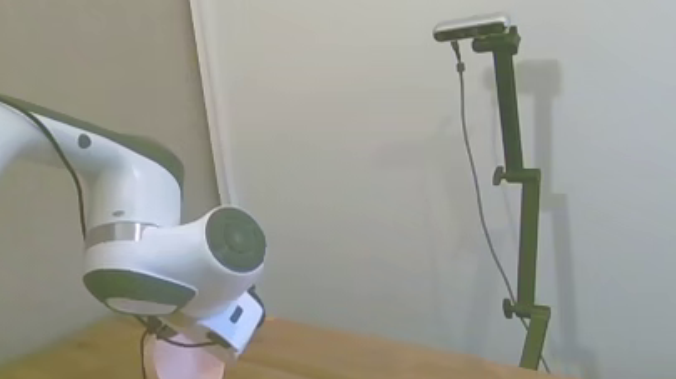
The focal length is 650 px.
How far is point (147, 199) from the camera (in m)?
0.65
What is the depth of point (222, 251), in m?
0.62
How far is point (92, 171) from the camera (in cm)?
66.1
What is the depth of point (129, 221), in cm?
63.3
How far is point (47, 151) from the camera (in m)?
0.61
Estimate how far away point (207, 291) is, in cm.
65.2
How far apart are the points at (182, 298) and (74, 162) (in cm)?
16.9
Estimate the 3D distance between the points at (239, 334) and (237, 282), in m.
0.14
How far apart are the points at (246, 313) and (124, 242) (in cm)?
20.3
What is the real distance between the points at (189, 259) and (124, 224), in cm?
7.3
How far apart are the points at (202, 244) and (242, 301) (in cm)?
17.2
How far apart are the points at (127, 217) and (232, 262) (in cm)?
11.2
